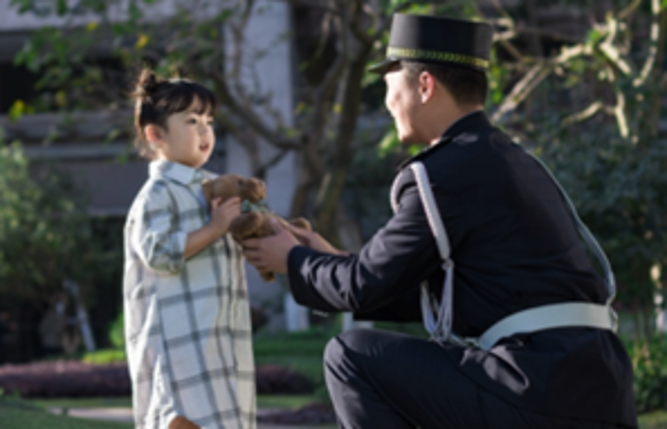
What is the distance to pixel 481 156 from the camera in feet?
13.3

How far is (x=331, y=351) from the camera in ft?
13.9

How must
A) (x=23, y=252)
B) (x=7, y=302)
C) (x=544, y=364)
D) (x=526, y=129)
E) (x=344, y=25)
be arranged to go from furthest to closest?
(x=7, y=302)
(x=23, y=252)
(x=526, y=129)
(x=344, y=25)
(x=544, y=364)

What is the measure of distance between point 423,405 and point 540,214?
0.67 meters

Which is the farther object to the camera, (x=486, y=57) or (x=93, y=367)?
(x=93, y=367)

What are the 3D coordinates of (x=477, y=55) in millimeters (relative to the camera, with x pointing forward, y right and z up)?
(4275, 452, 506)

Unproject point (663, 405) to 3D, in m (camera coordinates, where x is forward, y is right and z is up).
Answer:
(14.01, 3.37, -1.96)

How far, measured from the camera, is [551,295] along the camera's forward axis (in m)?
4.00

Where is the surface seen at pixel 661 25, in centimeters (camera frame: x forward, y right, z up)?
(1655, 394, 228)

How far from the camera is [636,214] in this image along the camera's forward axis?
13.9 metres

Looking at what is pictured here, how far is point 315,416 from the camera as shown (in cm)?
1429

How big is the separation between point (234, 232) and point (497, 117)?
13.8 meters

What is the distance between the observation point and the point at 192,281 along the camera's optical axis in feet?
15.6

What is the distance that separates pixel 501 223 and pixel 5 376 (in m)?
17.0

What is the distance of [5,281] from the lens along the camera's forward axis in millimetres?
24323

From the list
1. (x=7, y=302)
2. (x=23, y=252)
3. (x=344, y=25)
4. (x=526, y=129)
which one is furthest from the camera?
(x=7, y=302)

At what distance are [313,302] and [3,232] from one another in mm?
20161

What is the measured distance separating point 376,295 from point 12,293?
21.9 meters

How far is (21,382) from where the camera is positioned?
18.8 meters

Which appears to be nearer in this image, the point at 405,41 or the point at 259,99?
the point at 405,41

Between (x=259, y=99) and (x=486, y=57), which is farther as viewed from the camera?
(x=259, y=99)

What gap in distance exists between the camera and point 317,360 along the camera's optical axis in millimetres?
20670

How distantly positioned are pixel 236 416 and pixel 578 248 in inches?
54.3
